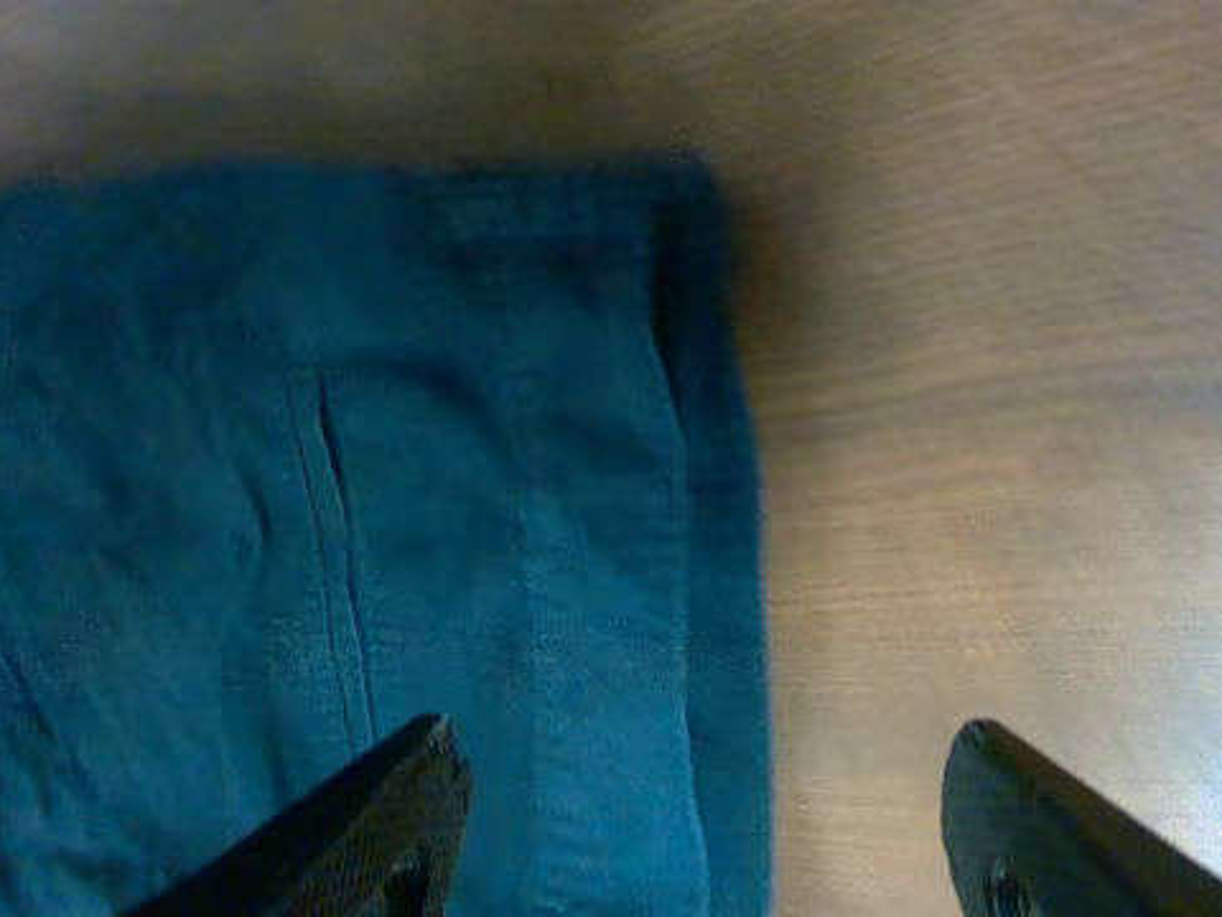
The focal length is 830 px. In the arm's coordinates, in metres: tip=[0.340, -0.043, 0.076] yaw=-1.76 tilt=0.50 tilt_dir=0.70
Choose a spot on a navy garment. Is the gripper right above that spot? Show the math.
Navy garment: pixel (329, 454)
Going straight down, the gripper lands at: (867, 575)
Offset right in the image ≈ -0.134 m
Offset up in the image ≈ 0.021 m
Image right, in the arm's axes = (cos(yaw), sin(yaw)) = (cos(-1.76), sin(-1.76)) = (-0.188, -0.982)
Image up, in the arm's axes = (-sin(yaw), cos(yaw)) = (0.982, -0.188)
Move = offset right × image right + offset up × image up = -0.134 × (-0.188, -0.982) + 0.021 × (0.982, -0.188) = (0.046, 0.128) m
New position = tip + move = (0.340, -0.043) + (0.046, 0.128) = (0.386, 0.085) m
Distance to move = √(0.046² + 0.128²) = 0.136 m
Lined up (within 0.02 m)? 0.136 ≥ 0.02, so no
